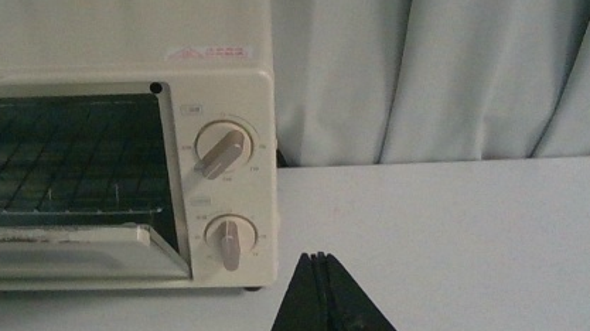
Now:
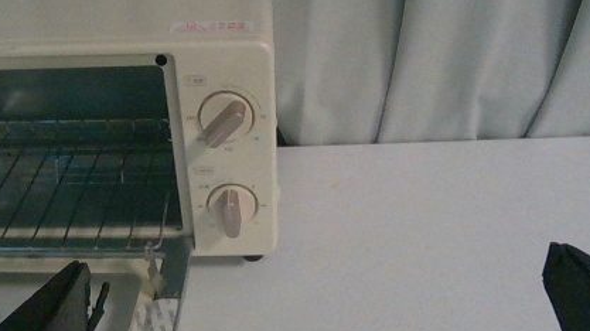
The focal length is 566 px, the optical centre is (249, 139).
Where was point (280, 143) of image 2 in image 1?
[281, 166]
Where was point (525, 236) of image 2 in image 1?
[534, 263]
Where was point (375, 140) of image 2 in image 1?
[378, 161]
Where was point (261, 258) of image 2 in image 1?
[260, 288]
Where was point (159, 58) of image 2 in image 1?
[153, 86]
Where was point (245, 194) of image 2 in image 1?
[244, 225]
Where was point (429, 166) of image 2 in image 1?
[433, 187]
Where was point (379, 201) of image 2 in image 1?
[383, 225]
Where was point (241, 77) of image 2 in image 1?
[239, 106]
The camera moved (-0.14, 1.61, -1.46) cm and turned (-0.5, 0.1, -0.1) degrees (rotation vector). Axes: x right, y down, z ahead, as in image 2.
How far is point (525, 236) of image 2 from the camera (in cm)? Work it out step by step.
Match in image 1: (534, 263)
Lens distortion: small
Without the rotation = (534, 263) rotated by (0.5, -0.1, 0.1) degrees = (532, 258)
Disparity in y = 258 - 236 = 22 px
Pixels from centre = 258 - 139 = 119 px
Depth = (focal length × move down - pixels from centre × move ahead) / disparity = (566 × 1.61 - 119 × (-1.46)) / 22 = (911.26 - (-173.74)) / 22 = 1085 / 22 = 49.3 cm
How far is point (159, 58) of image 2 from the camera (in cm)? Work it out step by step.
Match in image 1: (153, 86)
Lens distortion: small
Without the rotation = (153, 86) rotated by (0.5, -0.1, 0.1) degrees = (152, 81)
Disparity in y = 81 - 58 = 23 px
Pixels from centre = 81 - 139 = -58 px
Depth = (focal length × move down - pixels from centre × move ahead) / disparity = (566 × 1.61 - (-58) × (-1.46)) / 23 = (911.26 - 84.68) / 23 = 826.58 / 23 = 35.9 cm
